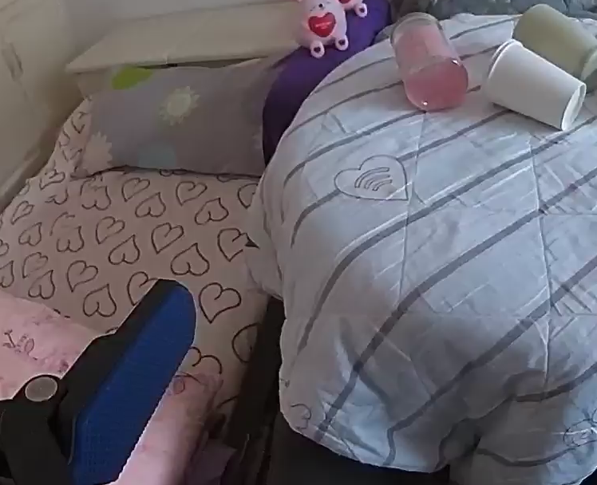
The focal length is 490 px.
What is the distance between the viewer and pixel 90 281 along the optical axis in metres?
1.052

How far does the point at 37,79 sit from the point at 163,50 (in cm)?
75.2

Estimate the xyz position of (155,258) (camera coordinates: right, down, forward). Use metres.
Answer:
(-0.317, 0.045, 1.061)

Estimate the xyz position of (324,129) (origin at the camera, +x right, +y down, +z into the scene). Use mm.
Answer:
(26, -117, 504)

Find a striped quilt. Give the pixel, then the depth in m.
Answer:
(525, 224), 0.356 m

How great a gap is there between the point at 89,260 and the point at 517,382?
1.017 metres

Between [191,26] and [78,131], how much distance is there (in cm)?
53.4

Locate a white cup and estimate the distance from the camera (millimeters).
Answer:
(535, 83), 413 millimeters

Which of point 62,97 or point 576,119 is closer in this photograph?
point 576,119

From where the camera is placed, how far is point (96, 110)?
1368 mm

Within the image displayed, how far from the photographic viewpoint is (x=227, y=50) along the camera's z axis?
1.351 metres

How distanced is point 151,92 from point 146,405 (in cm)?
132.9

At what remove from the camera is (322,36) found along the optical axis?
94.1 cm

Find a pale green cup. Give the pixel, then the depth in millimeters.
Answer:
(561,40), 444 millimeters

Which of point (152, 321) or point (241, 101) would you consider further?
point (241, 101)

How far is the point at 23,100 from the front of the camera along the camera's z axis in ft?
5.725

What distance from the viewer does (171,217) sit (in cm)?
114.3

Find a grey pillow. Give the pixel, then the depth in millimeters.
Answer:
[175, 116], 1231 millimeters

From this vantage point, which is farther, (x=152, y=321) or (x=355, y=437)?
(x=355, y=437)

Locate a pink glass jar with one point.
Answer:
[427,61]

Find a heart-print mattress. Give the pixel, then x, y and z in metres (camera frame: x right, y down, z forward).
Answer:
(117,238), at (-0.435, 0.007, 1.132)

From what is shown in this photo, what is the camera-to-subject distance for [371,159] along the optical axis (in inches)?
17.78

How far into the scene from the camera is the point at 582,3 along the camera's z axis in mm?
995
